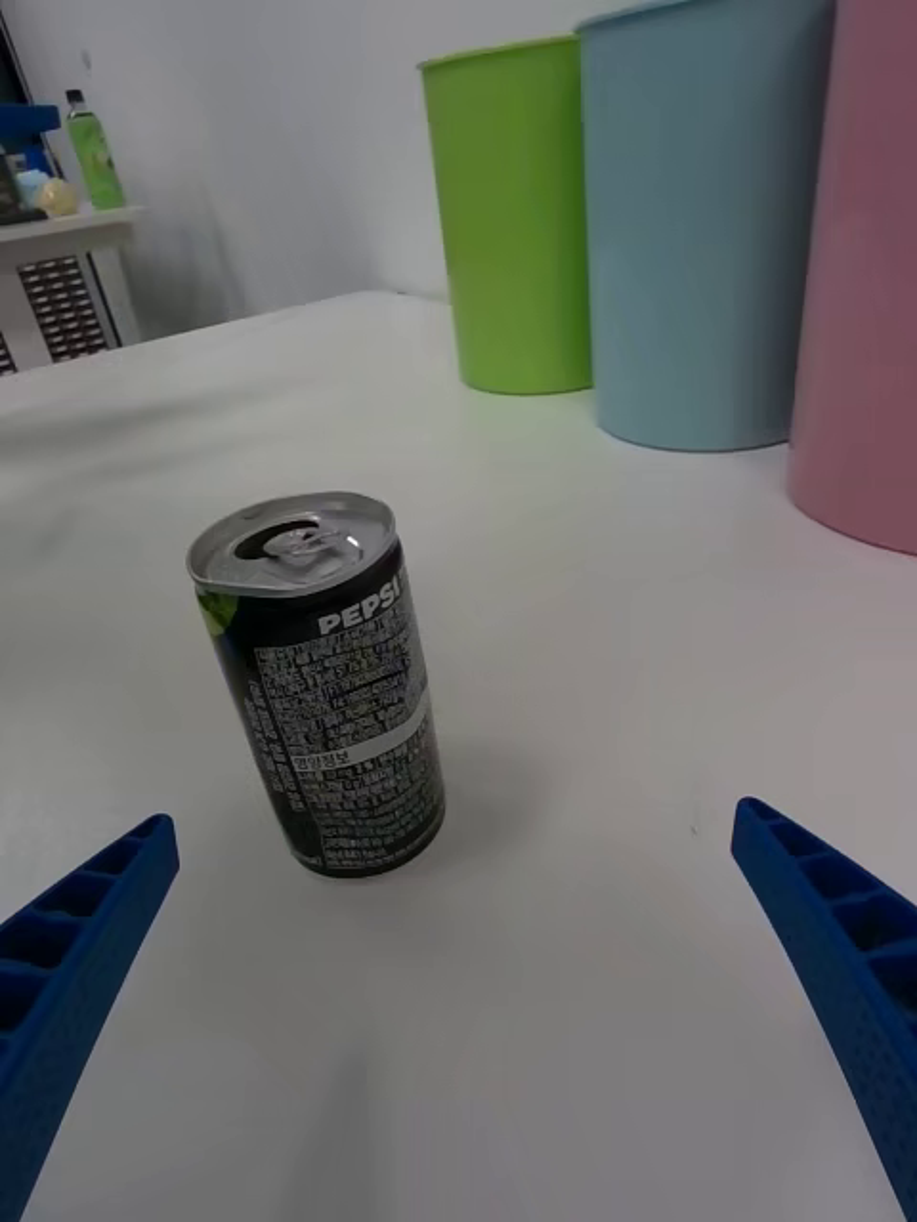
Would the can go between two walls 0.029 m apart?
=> no
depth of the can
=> 0.187 m
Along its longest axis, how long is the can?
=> 0.113 m
